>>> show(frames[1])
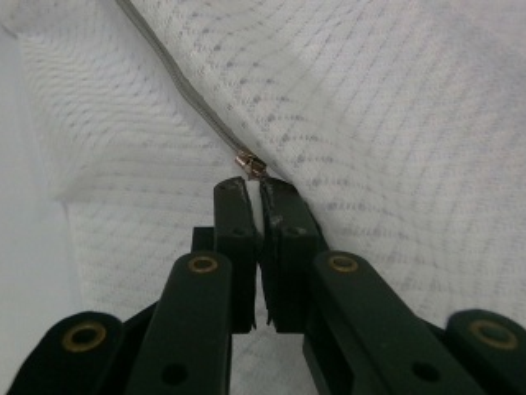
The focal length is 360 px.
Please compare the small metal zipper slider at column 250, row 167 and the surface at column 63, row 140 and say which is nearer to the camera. small metal zipper slider at column 250, row 167
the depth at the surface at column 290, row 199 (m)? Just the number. 0.090
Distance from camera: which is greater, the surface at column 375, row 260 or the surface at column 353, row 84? surface at column 353, row 84
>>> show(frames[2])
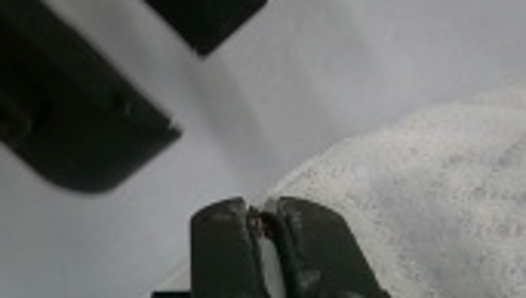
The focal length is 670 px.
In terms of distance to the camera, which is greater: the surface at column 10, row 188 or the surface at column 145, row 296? surface at column 10, row 188
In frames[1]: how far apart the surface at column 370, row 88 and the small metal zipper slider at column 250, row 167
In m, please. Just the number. 0.058
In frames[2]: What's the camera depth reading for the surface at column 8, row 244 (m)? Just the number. 0.169
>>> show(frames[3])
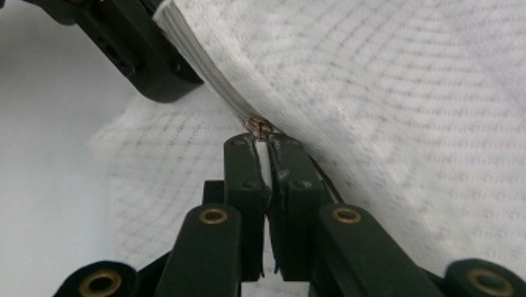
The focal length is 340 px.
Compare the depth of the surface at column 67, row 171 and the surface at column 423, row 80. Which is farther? surface at column 67, row 171
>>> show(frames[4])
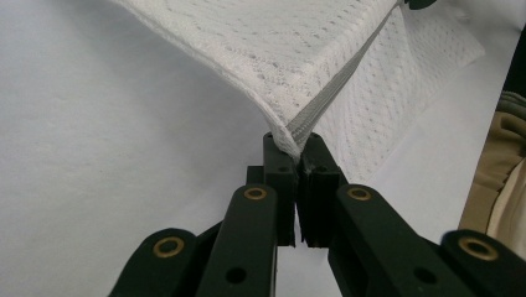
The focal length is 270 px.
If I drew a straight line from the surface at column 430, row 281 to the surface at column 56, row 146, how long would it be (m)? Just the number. 0.123
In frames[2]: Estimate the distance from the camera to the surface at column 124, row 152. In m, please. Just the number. 0.110
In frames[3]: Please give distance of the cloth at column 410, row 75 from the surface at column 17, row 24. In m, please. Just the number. 0.253
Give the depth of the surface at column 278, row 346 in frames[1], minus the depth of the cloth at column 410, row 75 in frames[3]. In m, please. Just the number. -0.046
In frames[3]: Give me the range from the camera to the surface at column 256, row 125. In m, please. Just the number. 0.101
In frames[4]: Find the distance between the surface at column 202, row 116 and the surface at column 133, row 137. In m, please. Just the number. 0.032
